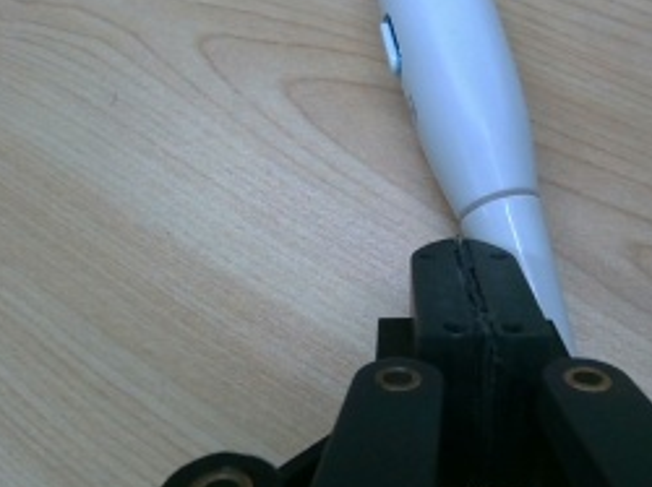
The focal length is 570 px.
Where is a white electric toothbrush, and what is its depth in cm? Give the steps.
Location: (452, 82)
Opposite edges: (425, 155), (529, 121)
Size in pixels = √((529 - 425)² + (155 - 121)²) = 109 px
Physical size ≈ 2.3 cm
Depth = focal length × physical size / size in pixels = 570 × 2.3 / 109 = 12.0 cm
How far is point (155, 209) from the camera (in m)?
0.132
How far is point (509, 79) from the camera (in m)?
0.119
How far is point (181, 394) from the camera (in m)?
0.117
